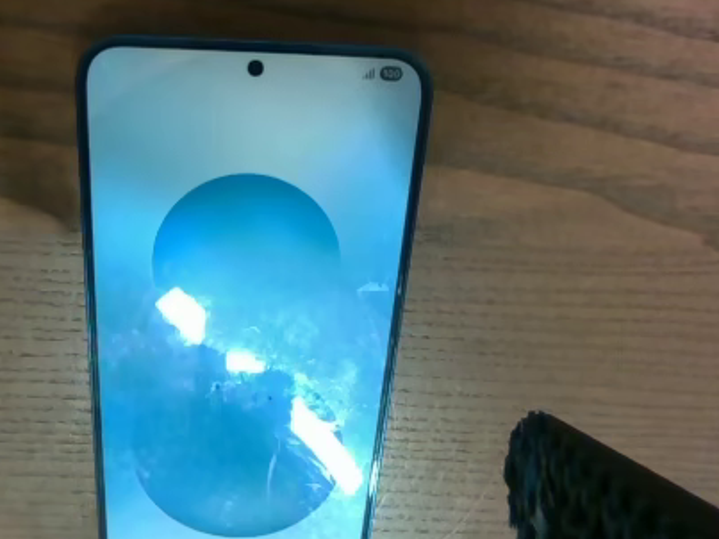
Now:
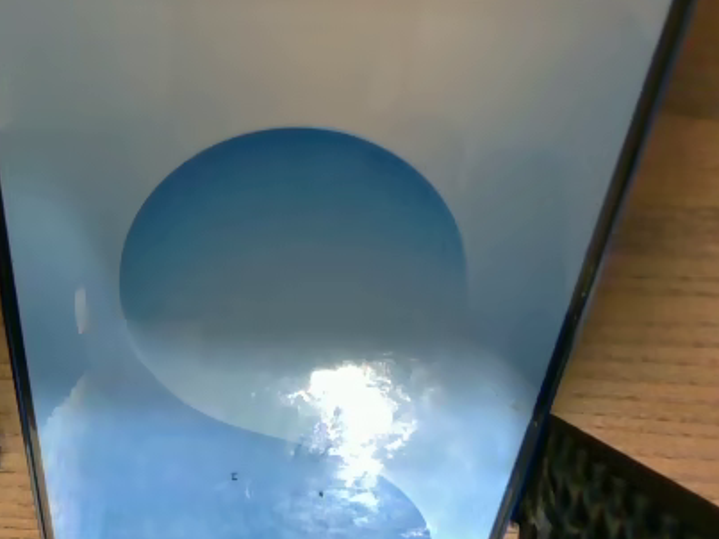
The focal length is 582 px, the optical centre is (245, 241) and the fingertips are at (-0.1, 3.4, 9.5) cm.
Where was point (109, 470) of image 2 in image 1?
[141, 384]
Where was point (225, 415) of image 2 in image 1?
[209, 343]
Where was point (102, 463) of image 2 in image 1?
[137, 379]
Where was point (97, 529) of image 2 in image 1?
[131, 430]
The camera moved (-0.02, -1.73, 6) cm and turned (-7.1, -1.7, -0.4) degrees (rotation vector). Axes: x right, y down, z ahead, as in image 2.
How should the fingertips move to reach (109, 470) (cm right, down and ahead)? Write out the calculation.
Same point in image 1: (141, 384)
Lens distortion: small
Corrected for the turn = (141, 384) rotated by (7.1, 1.7, 0.4) degrees = (160, 308)
Parallax in y = 308 - 470 = -162 px
Pixels from centre = 308 - 241 = 67 px
Depth = (focal length × move down - pixels from centre × move ahead) / parallax = (582 × (-1.73) - 67 × 6) / (-162) = (-1006.86 - 402) / (-162) = -1408.86 / (-162) = 8.7 cm
Right of the camera = (x - centre x) × depth / focal length = (109 - 245) × 8.7 / 582 = -2.0 cm
Down from the camera = (y - centre y) × depth / focal length = (470 - 241) × 8.7 / 582 = 3.4 cm
Offset = (right, down, depth) - fingertips = (-2.0, 3.4, 8.7) - (-0.1, 3.4, 9.5) = (-1.9, 0.0, -0.8) cm
Is that point where the fingertips would close? yes
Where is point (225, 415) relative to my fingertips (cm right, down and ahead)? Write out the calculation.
Same point in image 1: (209, 343)
Lens distortion: small
Corrected for the turn = (209, 343) rotated by (7.1, 1.7, 0.4) degrees = (226, 270)
Parallax in y = 270 - 415 = -145 px
Pixels from centre = 270 - 241 = 29 px
Depth = (focal length × move down - pixels from centre × move ahead) / parallax = (582 × (-1.73) - 29 × 6) / (-145) = (-1006.86 - 174) / (-145) = -1180.86 / (-145) = 8.1 cm
Right of the camera = (x - centre x) × depth / focal length = (225 - 245) × 8.1 / 582 = -0.3 cm
Down from the camera = (y - centre y) × depth / focal length = (415 - 241) × 8.1 / 582 = 2.4 cm
Offset = (right, down, depth) - fingertips = (-0.3, 2.4, 8.1) - (-0.1, 3.4, 9.5) = (-0.2, -1.0, -1.4) cm
Is that point where the fingertips would close? maybe
